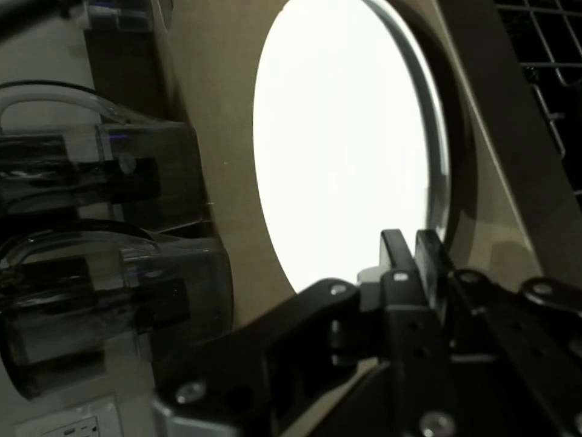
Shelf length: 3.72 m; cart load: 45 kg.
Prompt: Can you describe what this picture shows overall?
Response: A black mechanical gripper is at the bottom of the view, with its fingertips at the edge of a bright white plate. Two clear jugs lie along the left side, and part of a dark wire rack shows at the upper right. The plate is so bright that its surface looks washed out.

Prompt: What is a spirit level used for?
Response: A spirit level is used to check whether a surface is perfectly horizontal or vertical.

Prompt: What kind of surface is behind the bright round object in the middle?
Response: It is a plain brownish-tan surface.

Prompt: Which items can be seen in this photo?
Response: There is a white plate, a pair of clear jugs, a black gripper and part of a dark wire rack.

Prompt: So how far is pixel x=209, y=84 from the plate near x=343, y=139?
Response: 345 millimeters

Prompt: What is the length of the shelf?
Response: The shelf is 3.72 m long.

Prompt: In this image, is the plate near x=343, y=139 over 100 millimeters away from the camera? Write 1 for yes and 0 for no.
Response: 1

